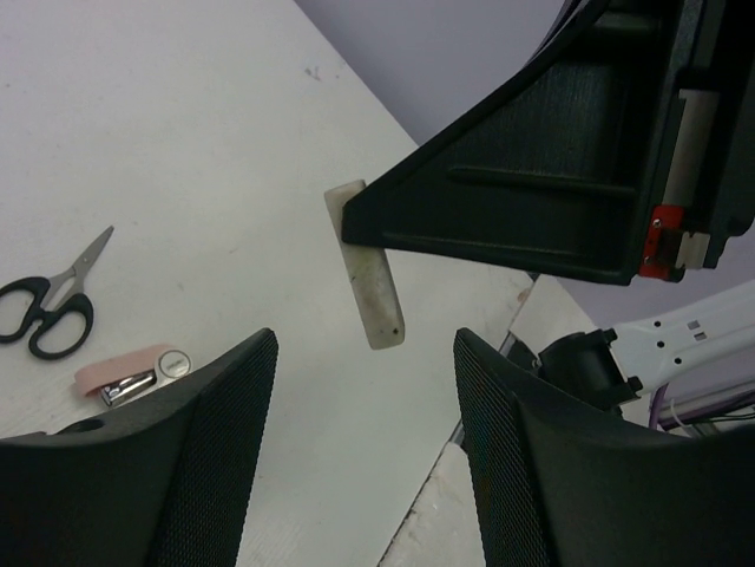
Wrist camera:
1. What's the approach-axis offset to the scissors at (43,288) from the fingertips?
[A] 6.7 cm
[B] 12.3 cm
B
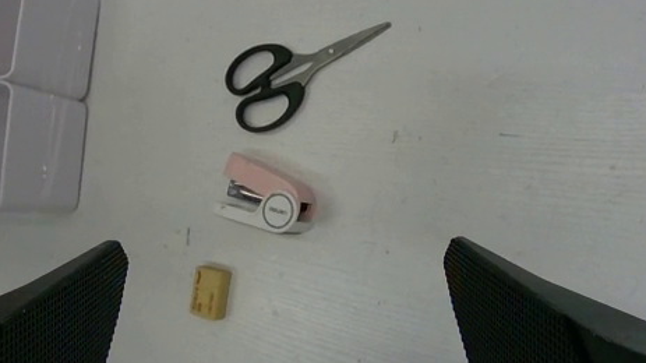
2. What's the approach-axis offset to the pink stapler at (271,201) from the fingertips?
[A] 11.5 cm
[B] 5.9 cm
A
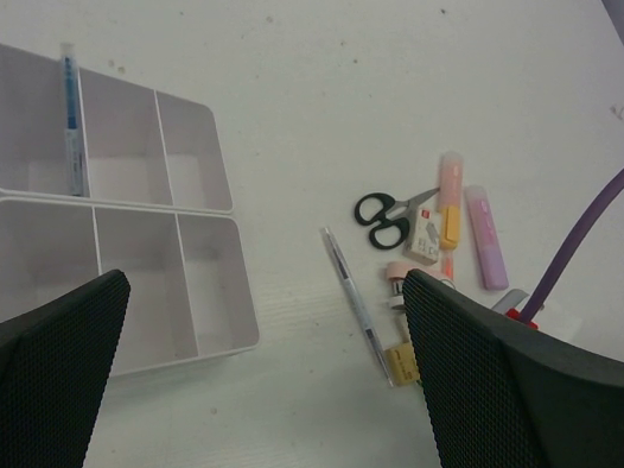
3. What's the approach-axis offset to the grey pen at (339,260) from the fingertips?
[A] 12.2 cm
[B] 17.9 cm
B
